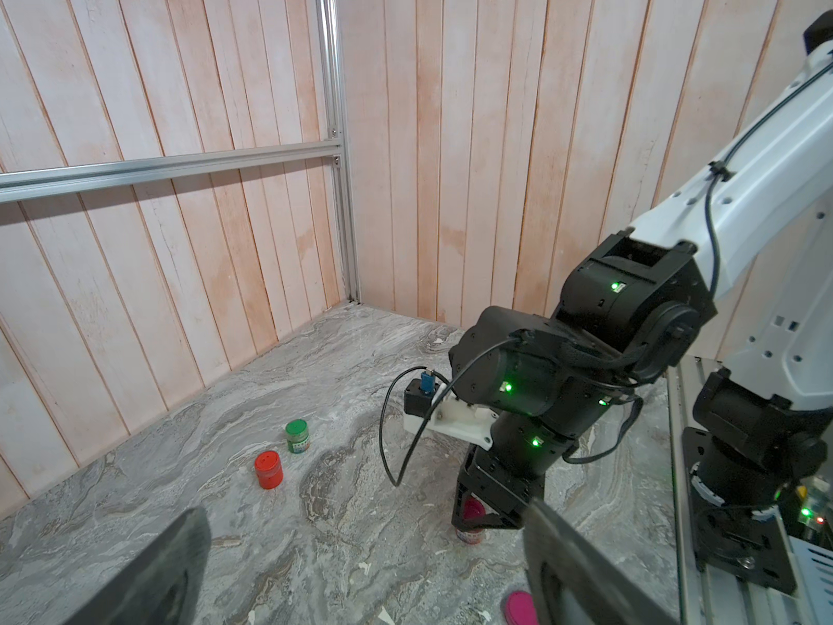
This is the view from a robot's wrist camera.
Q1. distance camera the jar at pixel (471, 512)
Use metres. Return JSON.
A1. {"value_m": 0.354}

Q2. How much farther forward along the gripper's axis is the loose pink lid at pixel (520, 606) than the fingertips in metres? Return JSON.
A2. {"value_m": 0.110}

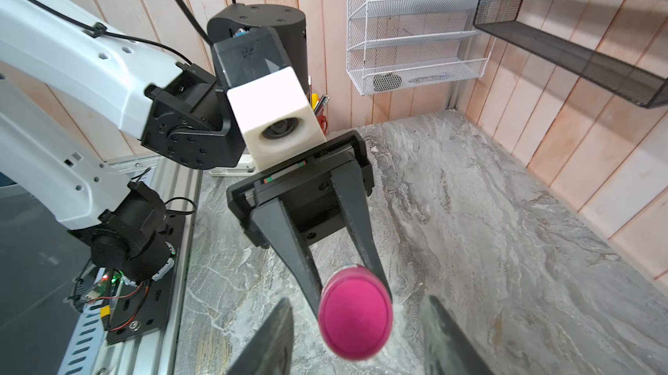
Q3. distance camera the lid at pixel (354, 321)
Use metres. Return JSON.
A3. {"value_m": 0.110}

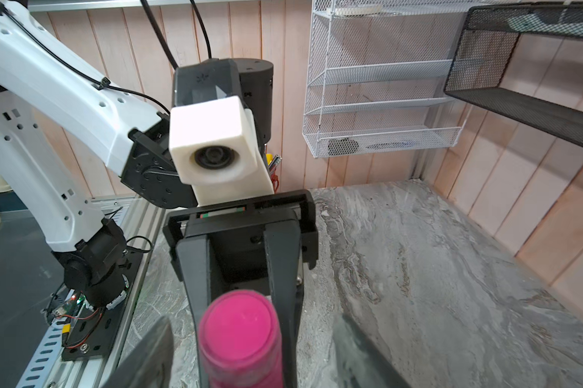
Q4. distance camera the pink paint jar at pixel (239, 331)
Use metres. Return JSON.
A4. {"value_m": 0.090}

